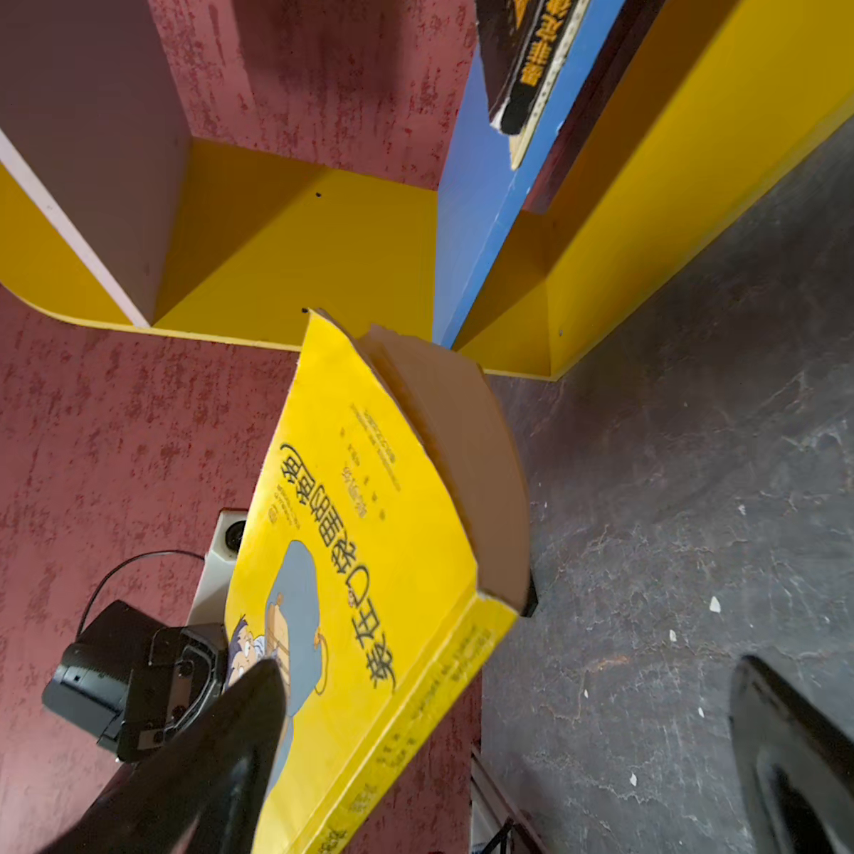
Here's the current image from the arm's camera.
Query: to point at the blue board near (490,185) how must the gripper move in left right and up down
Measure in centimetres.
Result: 0.1 cm to the left and 7.2 cm up
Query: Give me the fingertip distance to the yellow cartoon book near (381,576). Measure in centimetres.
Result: 7.0 cm
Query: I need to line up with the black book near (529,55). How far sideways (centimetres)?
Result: 1.6 cm to the right
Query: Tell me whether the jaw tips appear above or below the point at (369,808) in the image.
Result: above
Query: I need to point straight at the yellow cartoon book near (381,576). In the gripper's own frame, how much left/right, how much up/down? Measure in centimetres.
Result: 3.6 cm to the left and 2.5 cm down
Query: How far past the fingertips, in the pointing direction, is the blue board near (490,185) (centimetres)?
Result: 28.7 cm
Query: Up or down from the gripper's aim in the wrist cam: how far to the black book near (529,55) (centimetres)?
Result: 12.4 cm up
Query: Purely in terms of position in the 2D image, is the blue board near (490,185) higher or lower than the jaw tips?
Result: higher
